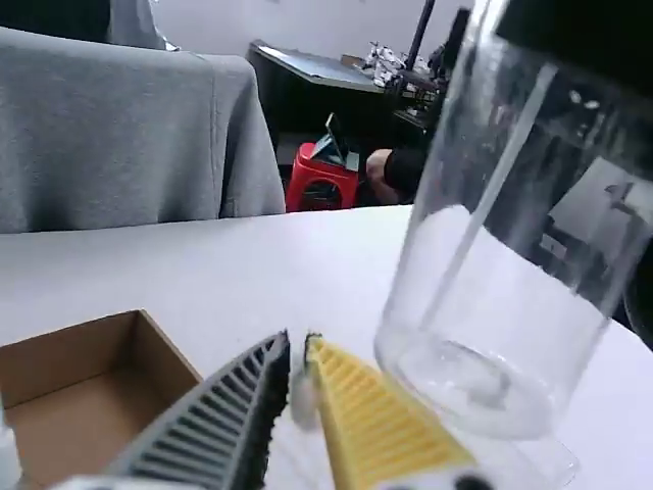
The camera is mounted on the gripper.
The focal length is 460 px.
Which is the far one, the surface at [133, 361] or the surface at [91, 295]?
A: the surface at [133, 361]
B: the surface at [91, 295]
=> B
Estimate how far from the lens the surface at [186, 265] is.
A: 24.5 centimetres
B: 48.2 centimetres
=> B
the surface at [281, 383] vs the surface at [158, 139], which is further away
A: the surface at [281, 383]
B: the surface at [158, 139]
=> B
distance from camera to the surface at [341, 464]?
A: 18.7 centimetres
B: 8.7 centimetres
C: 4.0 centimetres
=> B
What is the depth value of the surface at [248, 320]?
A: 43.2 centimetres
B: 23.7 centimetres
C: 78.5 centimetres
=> A
